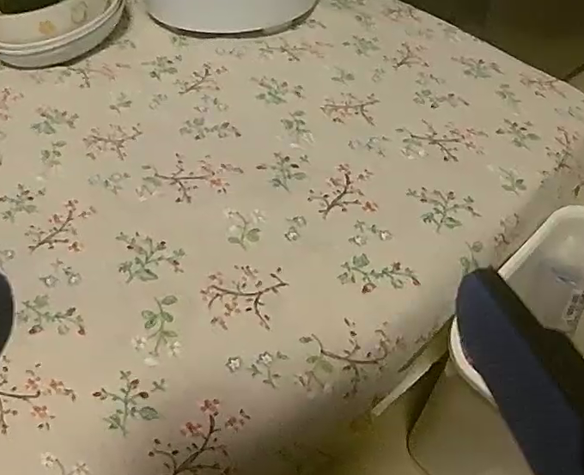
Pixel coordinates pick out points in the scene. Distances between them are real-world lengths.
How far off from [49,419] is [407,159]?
0.324 m

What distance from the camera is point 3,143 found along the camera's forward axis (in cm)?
42.9

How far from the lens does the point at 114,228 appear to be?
37.2 centimetres

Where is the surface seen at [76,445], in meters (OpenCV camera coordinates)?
(-0.116, 0.123, 0.265)

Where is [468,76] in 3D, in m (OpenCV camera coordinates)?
(0.184, -0.157, 0.502)

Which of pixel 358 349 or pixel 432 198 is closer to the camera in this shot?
pixel 358 349

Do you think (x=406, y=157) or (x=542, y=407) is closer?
(x=542, y=407)

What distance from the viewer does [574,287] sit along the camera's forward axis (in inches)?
17.22

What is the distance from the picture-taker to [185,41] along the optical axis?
54.2cm

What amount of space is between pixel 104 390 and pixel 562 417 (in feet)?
0.888

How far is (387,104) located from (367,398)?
26.8 cm

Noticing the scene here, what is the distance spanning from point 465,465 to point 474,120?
323mm

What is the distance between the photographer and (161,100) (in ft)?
1.551

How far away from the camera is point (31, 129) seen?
445 millimetres

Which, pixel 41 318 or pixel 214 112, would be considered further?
pixel 214 112

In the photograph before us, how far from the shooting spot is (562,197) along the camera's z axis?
0.456 metres

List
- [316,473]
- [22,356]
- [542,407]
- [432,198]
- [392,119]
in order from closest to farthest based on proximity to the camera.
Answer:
[542,407]
[22,356]
[432,198]
[392,119]
[316,473]

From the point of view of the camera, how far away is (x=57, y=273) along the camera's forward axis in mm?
343

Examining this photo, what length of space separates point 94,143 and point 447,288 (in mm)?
312

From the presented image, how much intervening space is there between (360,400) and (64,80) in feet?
1.374

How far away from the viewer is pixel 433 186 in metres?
0.400

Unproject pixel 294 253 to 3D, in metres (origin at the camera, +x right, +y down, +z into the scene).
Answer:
(0.002, 0.011, 0.360)

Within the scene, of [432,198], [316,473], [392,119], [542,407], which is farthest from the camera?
[316,473]
